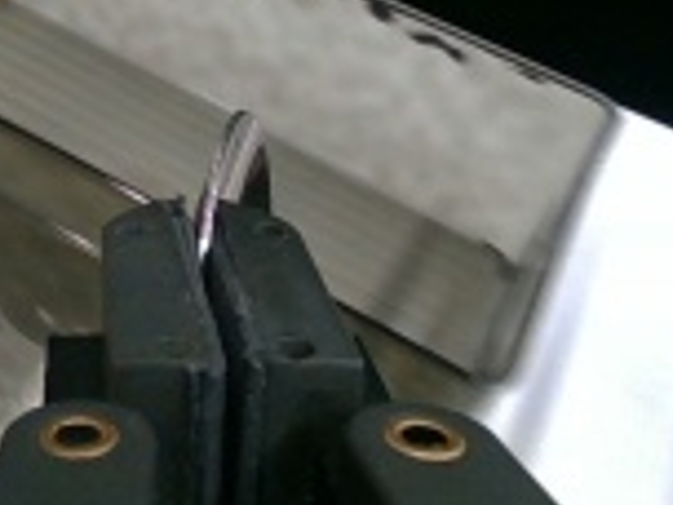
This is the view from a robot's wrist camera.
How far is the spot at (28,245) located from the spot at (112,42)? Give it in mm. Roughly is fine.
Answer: 192
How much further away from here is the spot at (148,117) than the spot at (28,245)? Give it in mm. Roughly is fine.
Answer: 149
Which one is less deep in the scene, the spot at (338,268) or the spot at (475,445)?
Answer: spot at (475,445)
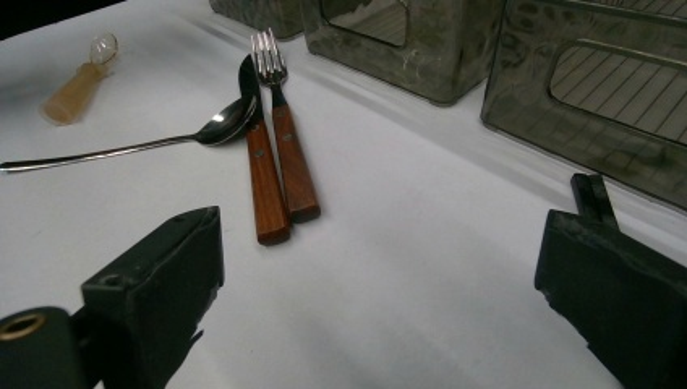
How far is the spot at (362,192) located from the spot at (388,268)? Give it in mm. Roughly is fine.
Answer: 49
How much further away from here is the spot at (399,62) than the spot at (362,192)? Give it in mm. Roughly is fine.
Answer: 44
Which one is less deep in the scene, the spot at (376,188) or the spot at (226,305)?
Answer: spot at (226,305)
